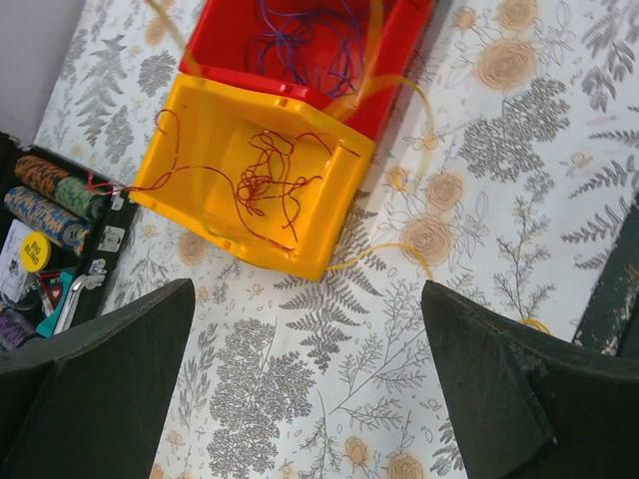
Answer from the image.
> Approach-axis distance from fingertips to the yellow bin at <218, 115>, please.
The yellow bin at <218, 115> is 254 millimeters ahead.
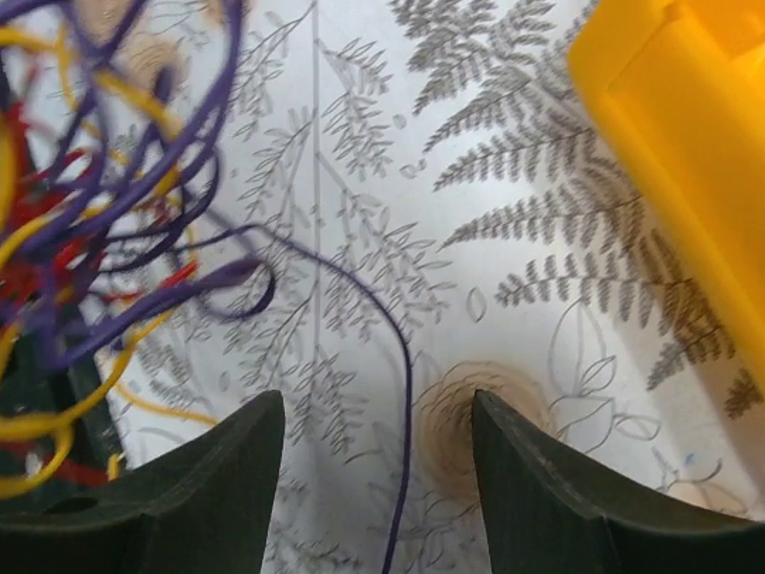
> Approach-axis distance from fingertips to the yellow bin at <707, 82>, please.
The yellow bin at <707, 82> is 22 millimeters ahead.
